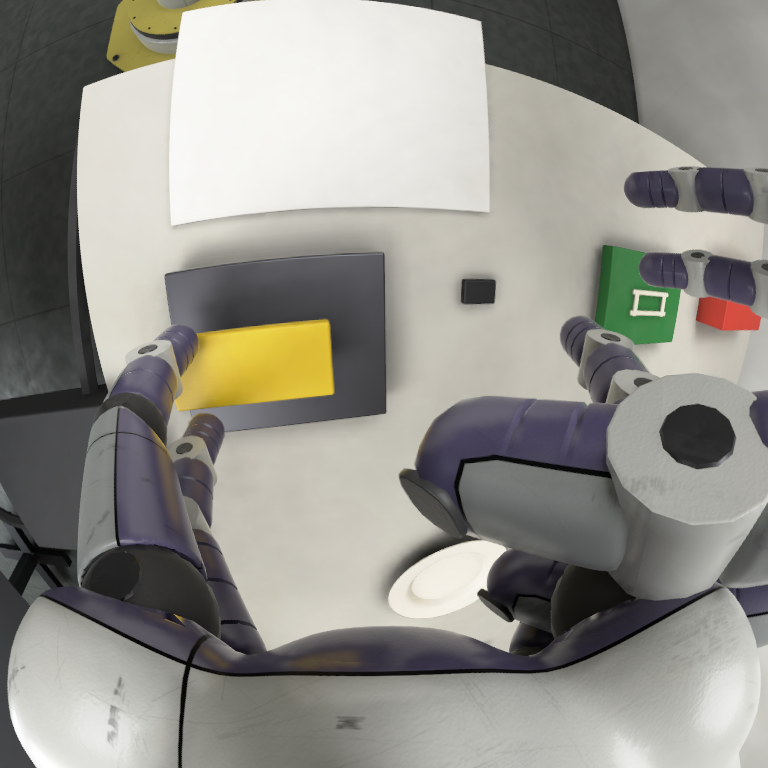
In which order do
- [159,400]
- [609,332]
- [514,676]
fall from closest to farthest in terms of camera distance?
1. [514,676]
2. [159,400]
3. [609,332]

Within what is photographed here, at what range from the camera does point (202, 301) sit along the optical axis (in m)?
0.22

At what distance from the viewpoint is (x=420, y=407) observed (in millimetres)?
332

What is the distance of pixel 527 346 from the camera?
0.34 metres

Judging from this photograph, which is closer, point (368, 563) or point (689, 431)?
point (689, 431)

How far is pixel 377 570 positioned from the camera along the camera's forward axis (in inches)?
16.34

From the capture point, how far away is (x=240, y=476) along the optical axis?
315mm

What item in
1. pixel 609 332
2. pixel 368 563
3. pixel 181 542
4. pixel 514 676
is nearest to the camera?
pixel 514 676

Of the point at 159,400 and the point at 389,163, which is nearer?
the point at 159,400

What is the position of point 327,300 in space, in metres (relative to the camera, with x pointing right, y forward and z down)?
(-0.040, 0.245, -0.059)

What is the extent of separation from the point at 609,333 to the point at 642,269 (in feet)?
0.32

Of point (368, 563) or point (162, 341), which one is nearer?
point (162, 341)

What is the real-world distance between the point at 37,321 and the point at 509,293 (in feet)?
4.50

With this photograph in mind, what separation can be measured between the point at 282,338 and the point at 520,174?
0.825ft

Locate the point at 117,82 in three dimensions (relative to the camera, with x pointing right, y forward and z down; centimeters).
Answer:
(-21.5, 15.2, -24.3)

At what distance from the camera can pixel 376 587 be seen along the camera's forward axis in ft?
1.41

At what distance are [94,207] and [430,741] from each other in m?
0.34

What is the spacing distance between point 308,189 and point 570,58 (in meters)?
1.49

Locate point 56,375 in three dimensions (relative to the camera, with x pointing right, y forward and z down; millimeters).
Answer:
(-1138, 861, -30)

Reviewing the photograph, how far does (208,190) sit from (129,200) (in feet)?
0.23

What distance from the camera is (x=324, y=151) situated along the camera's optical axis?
224 mm

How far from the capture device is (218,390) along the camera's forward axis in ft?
0.70

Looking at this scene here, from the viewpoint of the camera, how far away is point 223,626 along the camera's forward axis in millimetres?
88
